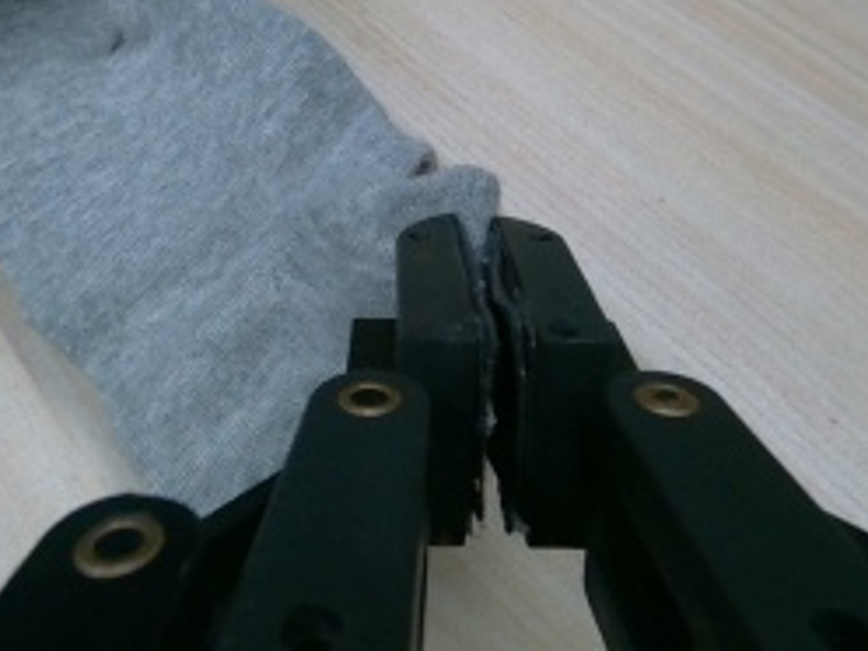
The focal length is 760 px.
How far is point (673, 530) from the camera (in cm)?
5.6
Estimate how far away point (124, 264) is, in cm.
16.3
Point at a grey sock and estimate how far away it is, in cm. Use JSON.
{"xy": [183, 180], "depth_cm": 17.0}
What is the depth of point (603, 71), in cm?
18.5
